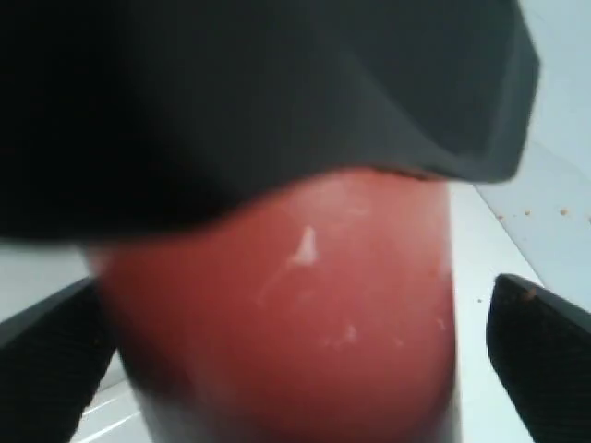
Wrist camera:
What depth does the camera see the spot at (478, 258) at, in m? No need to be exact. 0.43
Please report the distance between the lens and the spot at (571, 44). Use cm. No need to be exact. 32
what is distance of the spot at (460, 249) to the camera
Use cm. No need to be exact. 43
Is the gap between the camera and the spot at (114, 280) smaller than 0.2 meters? yes
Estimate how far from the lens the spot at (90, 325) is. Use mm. 108
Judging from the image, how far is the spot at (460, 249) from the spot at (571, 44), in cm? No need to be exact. 19
